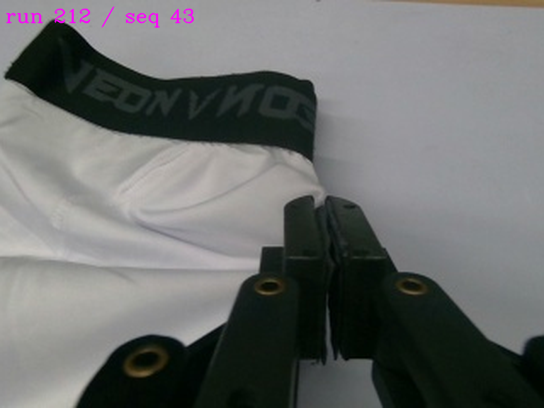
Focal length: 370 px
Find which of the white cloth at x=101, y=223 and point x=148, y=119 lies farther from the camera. point x=148, y=119
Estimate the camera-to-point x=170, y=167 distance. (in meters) 0.17 m
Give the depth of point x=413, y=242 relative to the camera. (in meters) 0.15 m
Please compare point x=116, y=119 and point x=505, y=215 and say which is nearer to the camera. point x=505, y=215
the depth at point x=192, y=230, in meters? 0.14 m
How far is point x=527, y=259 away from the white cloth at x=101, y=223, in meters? 0.17 m
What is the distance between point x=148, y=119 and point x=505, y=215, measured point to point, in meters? 0.17 m
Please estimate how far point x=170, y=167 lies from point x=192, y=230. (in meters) 0.04 m
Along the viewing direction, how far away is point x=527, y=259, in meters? 0.14 m
